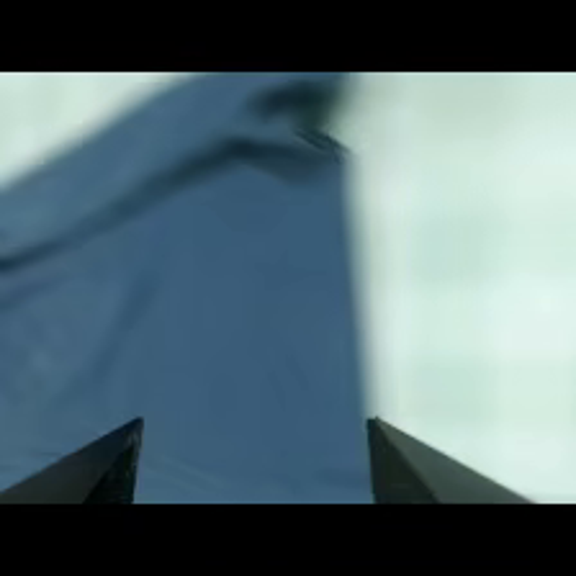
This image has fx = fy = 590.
Query: Point (99, 217) is how far from the camera (cm)?
Result: 43.3cm
Query: Point (289, 176) — depth (cm)?
Result: 33.4cm
Query: What depth would a depth sensor at the camera report for point (165, 196) (cm)?
Result: 39.1cm
Query: Point (186, 173) is how far from point (99, 217) (cm)?
Result: 9.2cm
